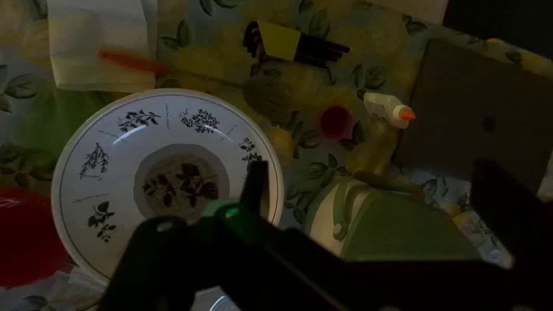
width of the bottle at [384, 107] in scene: 4 cm
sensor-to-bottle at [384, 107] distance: 64 cm
